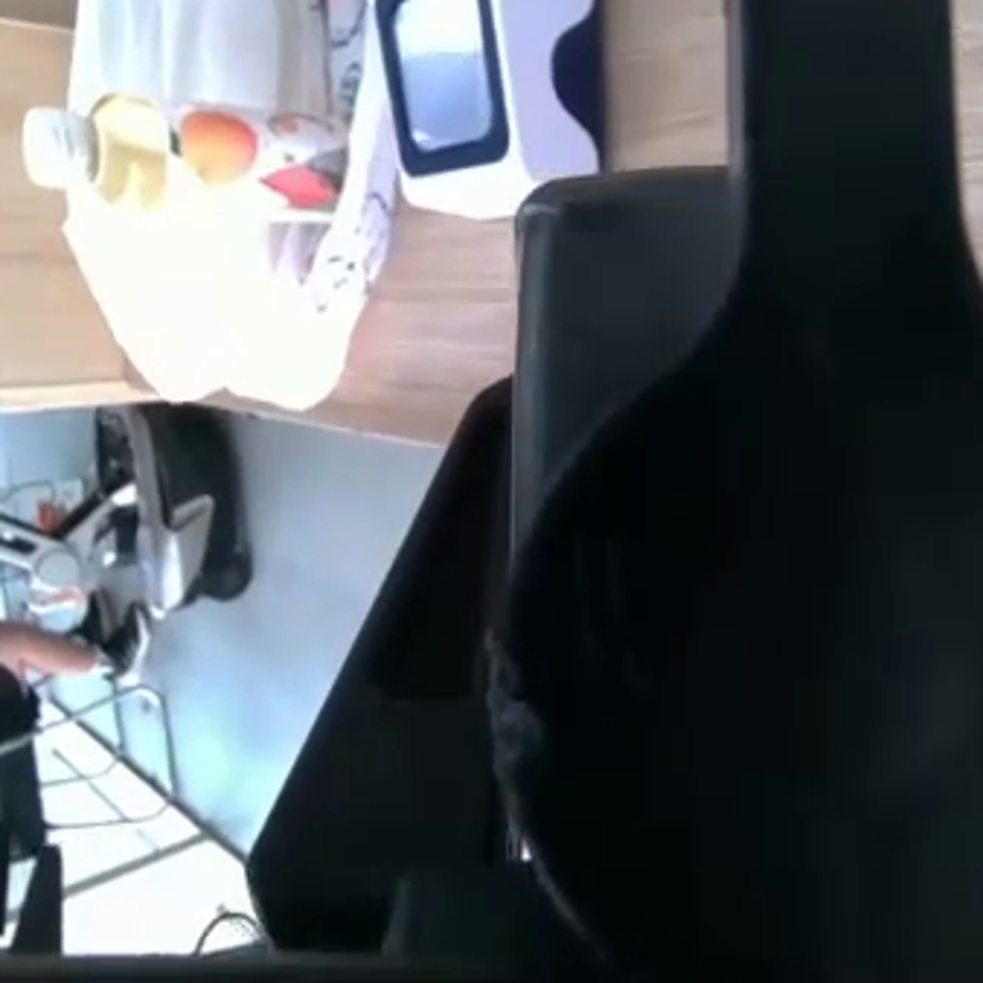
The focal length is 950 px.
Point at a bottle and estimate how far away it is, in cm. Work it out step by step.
Pixel: (146, 152)
Edges: (178, 203), (188, 105)
Size in the image = √((188 − 178)² + (203 − 105)²) = 99 px
True size ≈ 5.4 cm
Depth = focal length × true size / size in the image = 950 × 5.4 / 99 = 51.8 cm
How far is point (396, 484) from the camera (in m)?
1.97
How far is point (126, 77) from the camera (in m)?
0.57
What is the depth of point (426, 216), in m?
0.56
